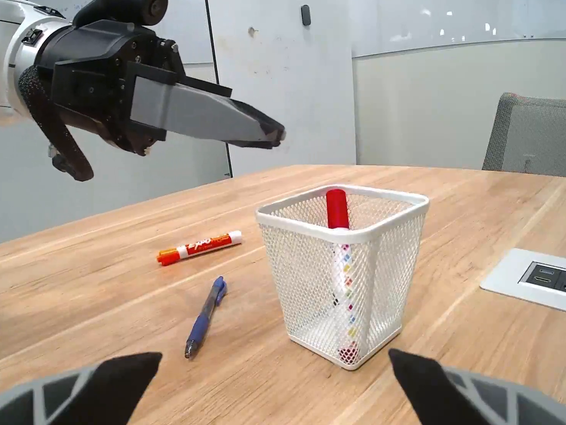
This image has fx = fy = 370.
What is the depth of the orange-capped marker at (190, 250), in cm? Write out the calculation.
Actual size ≈ 11.9 cm
Edge pixels: (157, 260), (241, 236)
Size in pixels = √((241 − 157)² + (260 − 236)²) = 87 px
Distance = focal length × actual size / size in pixels = 370 × 11.9 / 87 = 50.6 cm
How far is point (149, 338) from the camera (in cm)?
32.8
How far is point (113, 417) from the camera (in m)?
0.085
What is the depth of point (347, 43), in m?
2.588
